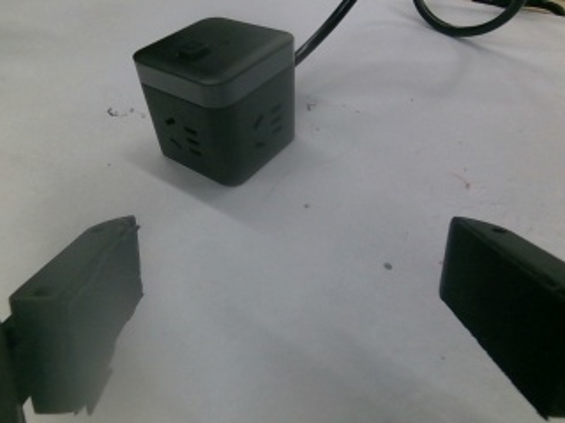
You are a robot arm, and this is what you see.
- From the viewpoint of this shot, is the cube at pixel (x=216, y=97) under 4 in away? Format: JSON
- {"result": false}
- From the viewpoint of this shot, is the spot at (x=422, y=219) under 14 in away? Format: JSON
- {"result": true}
- From the viewpoint of this shot, is the spot at (x=482, y=96) under 7 in away? Format: JSON
- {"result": false}
- From the viewpoint of this shot, is the spot at (x=180, y=74) under 10 in away? Format: JSON
- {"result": true}
- From the viewpoint of this shot, is the spot at (x=34, y=302) under 1 in away? Format: JSON
- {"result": false}
- From the viewpoint of this shot, is the spot at (x=249, y=333) under 2.2 in away? Format: JSON
- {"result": false}
- Does the spot at (x=408, y=259) lie farther from the camera than the spot at (x=331, y=94)? Format: JSON
- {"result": false}
